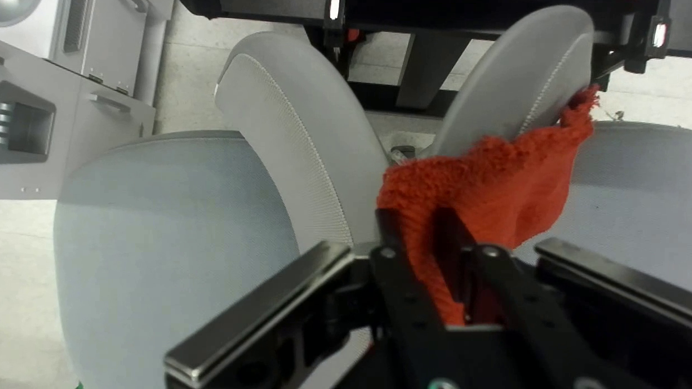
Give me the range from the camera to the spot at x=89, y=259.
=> 28.5 in, roughly.
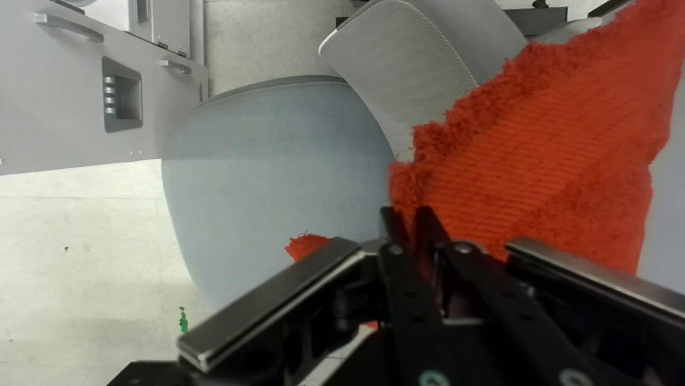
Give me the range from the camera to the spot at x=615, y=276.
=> 4.3 in, roughly.
